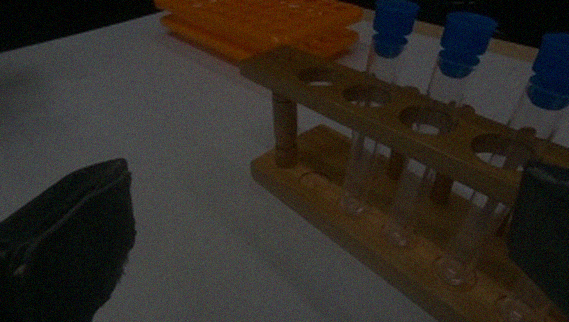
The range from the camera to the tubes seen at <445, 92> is 142 millimeters.
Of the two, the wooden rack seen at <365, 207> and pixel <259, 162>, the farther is pixel <259, 162>.
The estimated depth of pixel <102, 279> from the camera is 74 millimeters.
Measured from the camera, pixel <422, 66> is 390 millimeters away.
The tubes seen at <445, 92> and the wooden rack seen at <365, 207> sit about 89 millimeters from each other.
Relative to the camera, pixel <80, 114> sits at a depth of 343 millimeters.
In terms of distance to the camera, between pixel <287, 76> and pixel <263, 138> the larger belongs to pixel <263, 138>.
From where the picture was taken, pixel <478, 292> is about 171 millimeters away.
